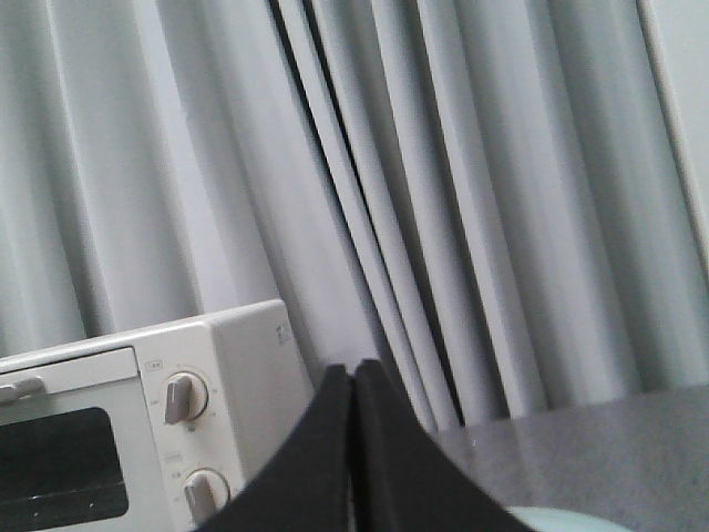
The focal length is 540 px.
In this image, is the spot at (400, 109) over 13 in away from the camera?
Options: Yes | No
Yes
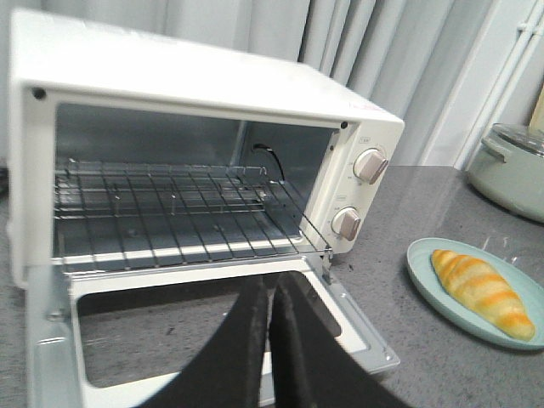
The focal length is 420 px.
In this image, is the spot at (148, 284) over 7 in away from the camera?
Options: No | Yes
Yes
